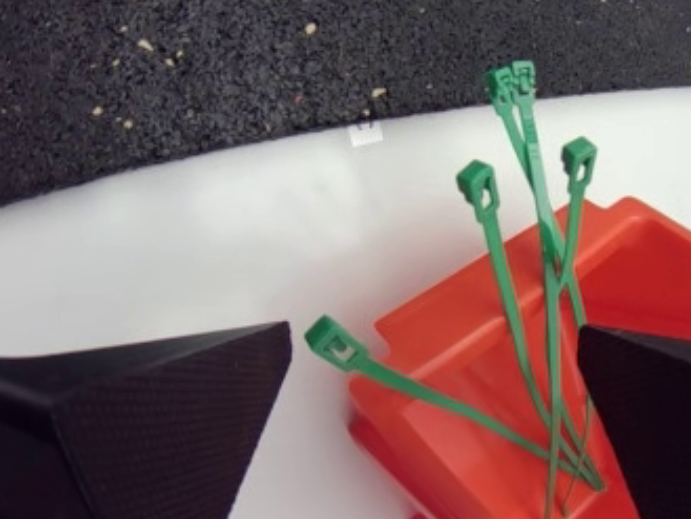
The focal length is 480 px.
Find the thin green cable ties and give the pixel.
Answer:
(505, 280)

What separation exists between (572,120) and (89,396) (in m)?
0.27

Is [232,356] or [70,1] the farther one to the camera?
[70,1]

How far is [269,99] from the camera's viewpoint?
0.17 m

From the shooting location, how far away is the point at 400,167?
0.21 metres

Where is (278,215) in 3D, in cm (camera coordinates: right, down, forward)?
(-2.7, -1.7, 18.9)

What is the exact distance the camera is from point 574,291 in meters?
0.15

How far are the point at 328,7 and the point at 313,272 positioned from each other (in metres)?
0.11

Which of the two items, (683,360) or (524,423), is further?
(524,423)

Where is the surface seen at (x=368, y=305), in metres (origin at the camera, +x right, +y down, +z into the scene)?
(0.010, 0.020, 0.207)

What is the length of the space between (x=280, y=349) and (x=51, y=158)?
11.2 centimetres

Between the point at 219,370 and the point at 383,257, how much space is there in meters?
0.14

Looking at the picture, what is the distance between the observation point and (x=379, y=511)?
0.22 m

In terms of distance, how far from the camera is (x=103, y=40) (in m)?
0.14

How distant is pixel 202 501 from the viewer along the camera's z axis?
74 mm

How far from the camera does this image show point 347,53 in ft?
0.58

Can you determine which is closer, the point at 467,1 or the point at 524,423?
the point at 467,1

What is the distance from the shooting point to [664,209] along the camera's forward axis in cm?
28.3
